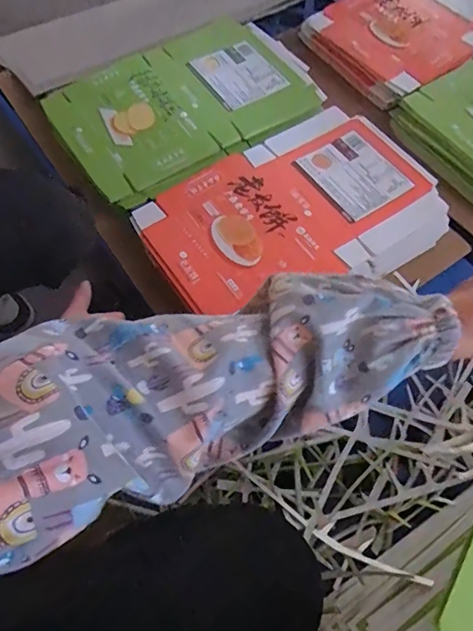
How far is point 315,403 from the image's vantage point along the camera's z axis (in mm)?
295

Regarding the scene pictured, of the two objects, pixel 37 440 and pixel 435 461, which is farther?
pixel 435 461

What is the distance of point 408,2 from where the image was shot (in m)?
1.029

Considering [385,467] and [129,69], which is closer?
[385,467]

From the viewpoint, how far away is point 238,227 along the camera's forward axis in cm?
72.5

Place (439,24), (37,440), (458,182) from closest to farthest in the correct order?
(37,440), (458,182), (439,24)

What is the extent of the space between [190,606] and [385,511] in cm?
33.2

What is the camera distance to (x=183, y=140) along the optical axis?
80.6cm

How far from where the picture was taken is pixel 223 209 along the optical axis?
0.741 metres

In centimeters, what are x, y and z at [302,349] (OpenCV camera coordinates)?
(4.3, 2.2, 29.3)

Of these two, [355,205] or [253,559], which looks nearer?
[253,559]

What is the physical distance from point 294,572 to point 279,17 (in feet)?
3.751

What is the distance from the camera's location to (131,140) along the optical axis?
81.4 cm

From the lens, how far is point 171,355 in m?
0.272

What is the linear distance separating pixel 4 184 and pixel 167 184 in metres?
0.265

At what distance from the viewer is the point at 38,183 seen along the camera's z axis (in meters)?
0.608

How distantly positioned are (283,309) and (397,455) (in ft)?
1.612

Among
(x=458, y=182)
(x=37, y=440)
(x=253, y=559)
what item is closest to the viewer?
(x=37, y=440)

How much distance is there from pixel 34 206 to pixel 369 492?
0.605m

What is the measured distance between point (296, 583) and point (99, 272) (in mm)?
507

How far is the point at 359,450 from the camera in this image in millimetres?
679

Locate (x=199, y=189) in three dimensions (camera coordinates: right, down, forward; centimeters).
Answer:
(-6.2, -20.9, 75.7)

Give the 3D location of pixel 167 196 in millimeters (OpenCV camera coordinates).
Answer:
(-117, -200, 770)
